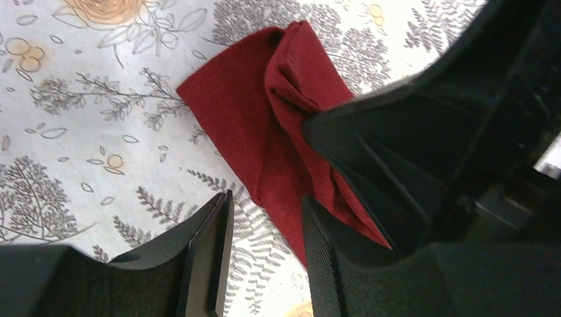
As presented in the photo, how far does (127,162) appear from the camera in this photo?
16.9 centimetres

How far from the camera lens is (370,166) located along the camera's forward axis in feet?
0.42

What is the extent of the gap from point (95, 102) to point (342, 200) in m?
0.15

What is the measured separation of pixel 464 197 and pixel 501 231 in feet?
0.04

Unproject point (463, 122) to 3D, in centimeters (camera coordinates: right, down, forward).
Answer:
(4.7, -0.9, 8.2)

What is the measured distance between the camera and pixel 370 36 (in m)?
0.23

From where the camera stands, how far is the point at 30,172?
15.3 centimetres

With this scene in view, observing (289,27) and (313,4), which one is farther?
(313,4)

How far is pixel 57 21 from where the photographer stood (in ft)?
0.52

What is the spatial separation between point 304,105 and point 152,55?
0.303ft

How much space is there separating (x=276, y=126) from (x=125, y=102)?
8.4cm

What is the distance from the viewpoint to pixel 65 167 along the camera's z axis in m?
0.16

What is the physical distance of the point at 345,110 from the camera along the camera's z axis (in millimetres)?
122

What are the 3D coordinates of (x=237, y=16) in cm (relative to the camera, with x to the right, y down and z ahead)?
(-2.7, -8.7, 19.2)

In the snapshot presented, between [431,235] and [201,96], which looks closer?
[431,235]

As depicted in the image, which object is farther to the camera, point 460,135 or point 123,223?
point 123,223

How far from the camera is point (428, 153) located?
0.328 ft

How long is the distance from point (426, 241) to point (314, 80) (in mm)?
109

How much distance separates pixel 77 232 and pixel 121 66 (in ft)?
0.30

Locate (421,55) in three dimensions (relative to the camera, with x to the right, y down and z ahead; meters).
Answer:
(0.109, -0.080, 0.247)

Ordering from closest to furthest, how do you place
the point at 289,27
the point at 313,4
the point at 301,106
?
the point at 301,106 < the point at 289,27 < the point at 313,4

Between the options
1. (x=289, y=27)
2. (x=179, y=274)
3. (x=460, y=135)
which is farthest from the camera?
(x=289, y=27)

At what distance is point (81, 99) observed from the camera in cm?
16.1
